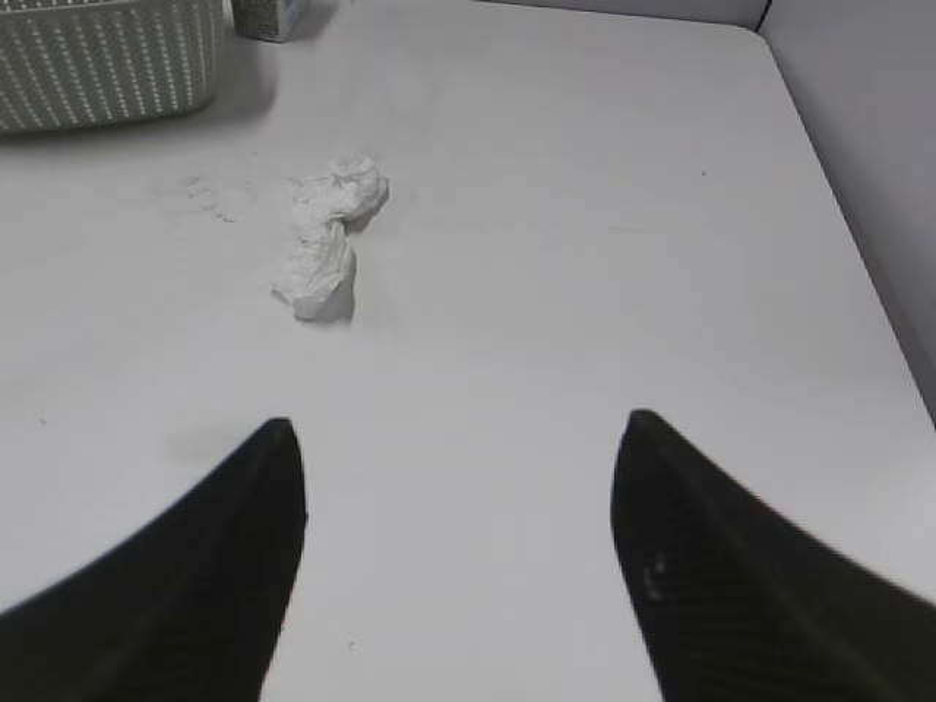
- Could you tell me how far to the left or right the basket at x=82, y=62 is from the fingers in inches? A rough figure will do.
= 9 to the left
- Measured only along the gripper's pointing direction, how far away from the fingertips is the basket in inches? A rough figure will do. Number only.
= 15
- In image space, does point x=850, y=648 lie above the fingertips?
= no
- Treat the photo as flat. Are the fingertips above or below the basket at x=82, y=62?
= below
